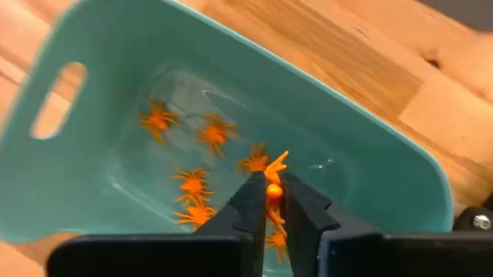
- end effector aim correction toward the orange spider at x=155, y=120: Left: 3.3 inches, up: 0.1 inches.
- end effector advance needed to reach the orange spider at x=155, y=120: 3.4 inches.
